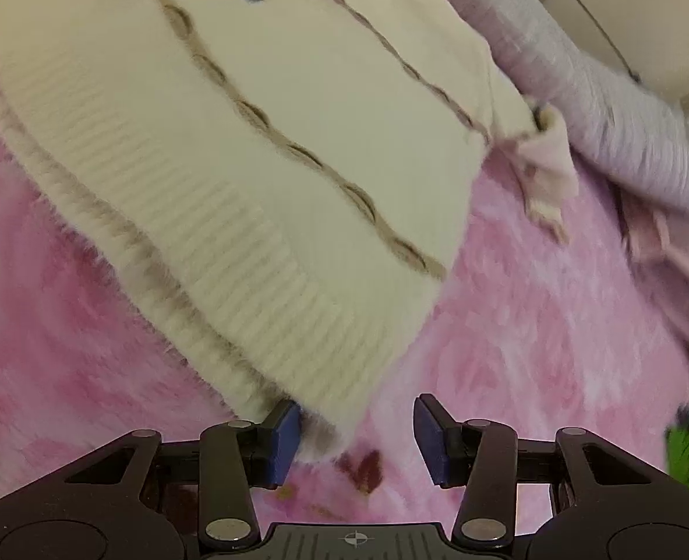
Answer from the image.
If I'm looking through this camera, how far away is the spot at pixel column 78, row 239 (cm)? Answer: 12.5 centimeters
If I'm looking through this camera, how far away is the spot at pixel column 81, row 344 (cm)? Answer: 11.3 centimeters
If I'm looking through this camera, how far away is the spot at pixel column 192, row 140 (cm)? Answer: 16.5 centimeters
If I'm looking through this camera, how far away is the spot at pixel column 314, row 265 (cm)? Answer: 18.2 centimeters
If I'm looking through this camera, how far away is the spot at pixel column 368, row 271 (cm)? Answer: 20.3 centimeters
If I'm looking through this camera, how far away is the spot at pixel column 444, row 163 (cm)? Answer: 31.1 centimeters
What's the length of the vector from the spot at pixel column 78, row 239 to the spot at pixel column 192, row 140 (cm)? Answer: 6.5 centimeters
